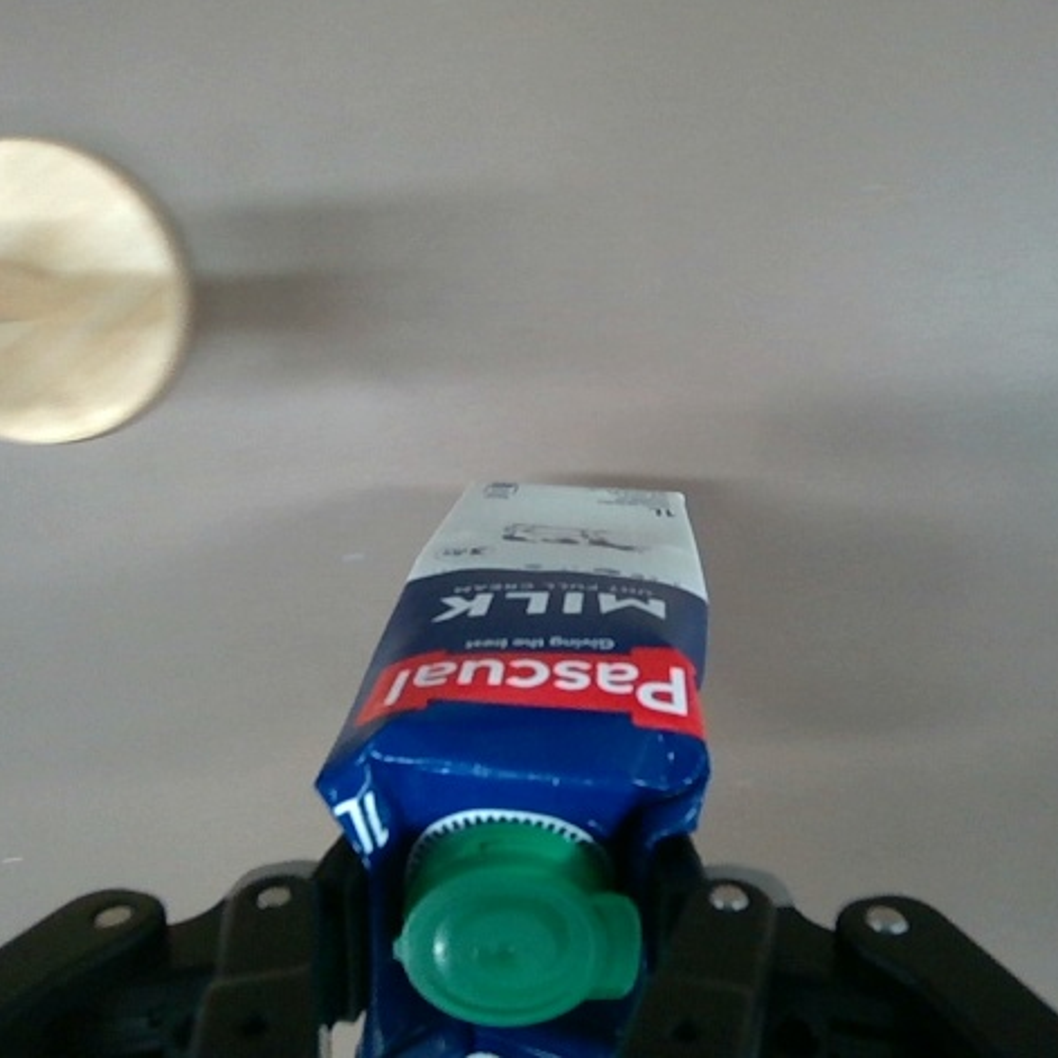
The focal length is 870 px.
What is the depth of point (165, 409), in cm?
38.0
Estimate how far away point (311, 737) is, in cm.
40.6
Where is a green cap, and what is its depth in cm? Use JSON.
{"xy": [513, 933], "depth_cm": 12.2}
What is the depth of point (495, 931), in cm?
12.2
